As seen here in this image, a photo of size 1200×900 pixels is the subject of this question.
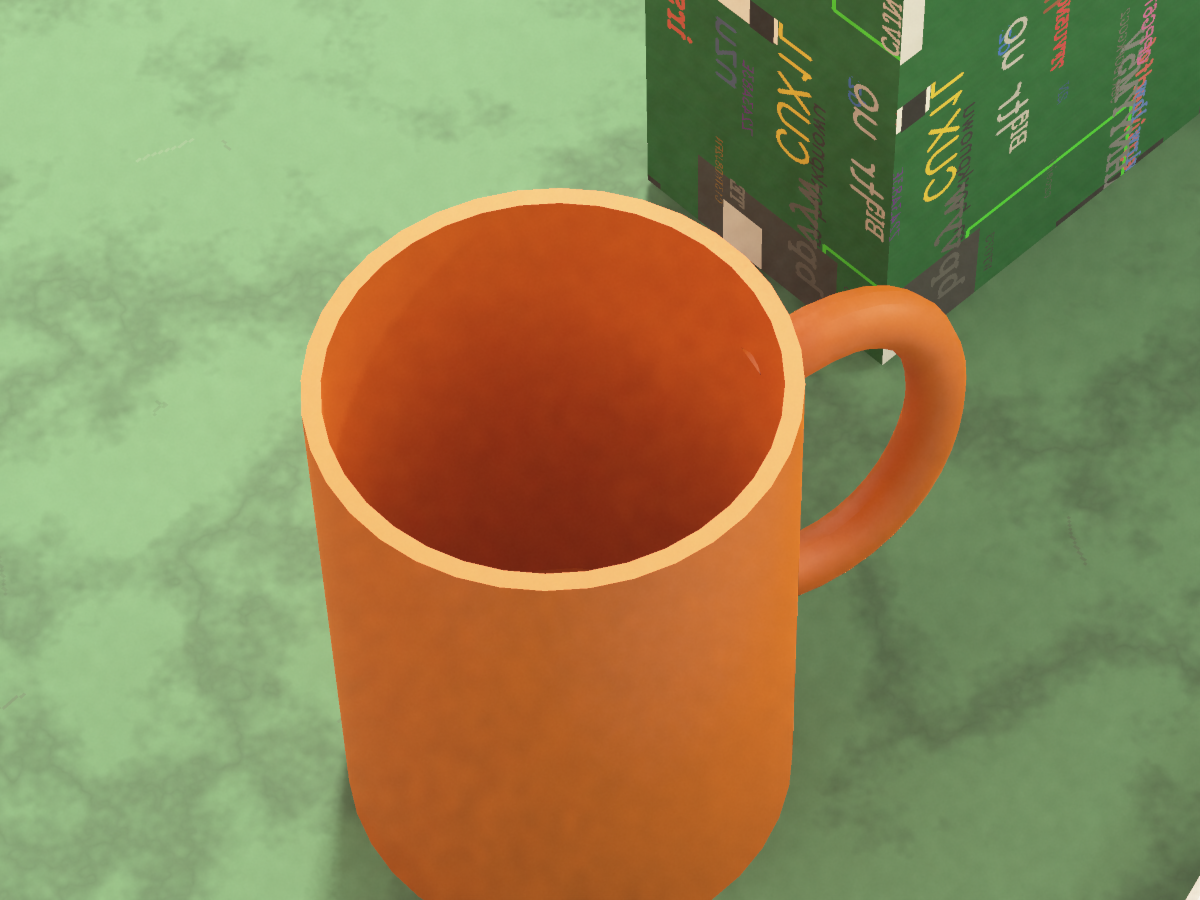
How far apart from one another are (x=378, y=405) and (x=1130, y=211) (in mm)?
179

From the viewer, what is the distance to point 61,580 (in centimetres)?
72.1

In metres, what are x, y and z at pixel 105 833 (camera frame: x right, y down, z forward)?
(-0.083, 0.064, 0.690)

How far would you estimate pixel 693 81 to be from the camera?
73.5 centimetres

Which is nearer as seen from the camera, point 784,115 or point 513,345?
point 513,345

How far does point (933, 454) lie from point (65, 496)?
0.160 metres

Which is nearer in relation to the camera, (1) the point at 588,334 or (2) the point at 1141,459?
(1) the point at 588,334

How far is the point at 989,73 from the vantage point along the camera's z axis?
2.310 ft

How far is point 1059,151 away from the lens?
0.744m

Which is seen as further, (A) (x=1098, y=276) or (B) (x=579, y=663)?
(A) (x=1098, y=276)

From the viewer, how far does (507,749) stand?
0.629 meters

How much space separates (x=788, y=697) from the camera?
666 millimetres

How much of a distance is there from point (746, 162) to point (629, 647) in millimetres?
155

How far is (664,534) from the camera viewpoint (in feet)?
2.296

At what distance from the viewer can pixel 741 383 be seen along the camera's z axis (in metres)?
0.647

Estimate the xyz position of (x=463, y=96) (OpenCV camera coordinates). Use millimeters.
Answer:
(-26, -68, 785)
